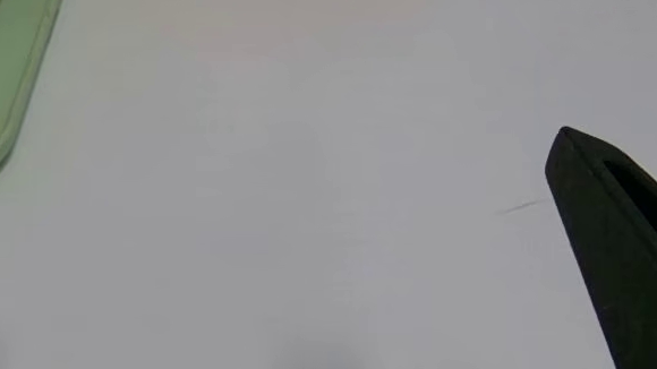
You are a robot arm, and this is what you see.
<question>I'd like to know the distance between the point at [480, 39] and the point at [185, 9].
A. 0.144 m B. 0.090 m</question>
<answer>A.</answer>
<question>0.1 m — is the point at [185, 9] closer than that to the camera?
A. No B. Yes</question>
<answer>A.</answer>
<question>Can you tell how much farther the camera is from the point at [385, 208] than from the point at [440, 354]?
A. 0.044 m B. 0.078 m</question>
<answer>A.</answer>
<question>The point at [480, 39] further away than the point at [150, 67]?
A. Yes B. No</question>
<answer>A.</answer>
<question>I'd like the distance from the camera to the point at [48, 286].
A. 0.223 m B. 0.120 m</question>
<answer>A.</answer>
